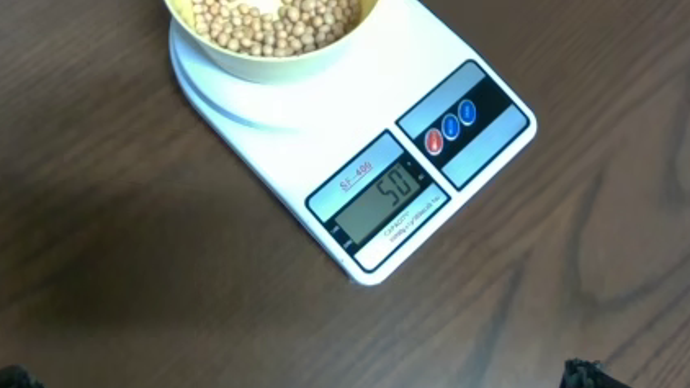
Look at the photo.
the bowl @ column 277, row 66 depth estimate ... 264 millimetres
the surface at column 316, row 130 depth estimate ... 308 millimetres
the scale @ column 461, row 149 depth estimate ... 321 millimetres
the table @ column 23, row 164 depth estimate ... 307 millimetres
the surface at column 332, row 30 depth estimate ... 300 millimetres
